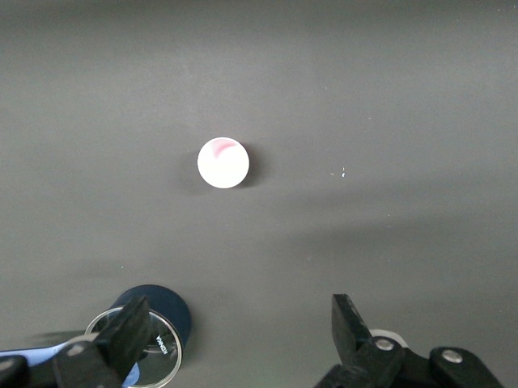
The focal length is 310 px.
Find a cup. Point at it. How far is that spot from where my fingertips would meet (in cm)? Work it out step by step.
Where the fingertips would meet: pixel (241, 315), depth ≈ 16.4 cm
Cup: pixel (222, 162), depth ≈ 53.3 cm
Ahead = object depth - fingertip depth = 53.3 - 16.4 = 36.9 cm
Right of the fingertips ≈ -5.5 cm
Down from the fingertips ≈ -12.1 cm
Total distance = √(ahead² + right² + down²) = √(36.9² + (-5.5)² + (-12.1)²) = 39.2 cm
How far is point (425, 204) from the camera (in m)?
0.55
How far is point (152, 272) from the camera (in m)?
0.59
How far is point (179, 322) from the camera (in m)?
0.56
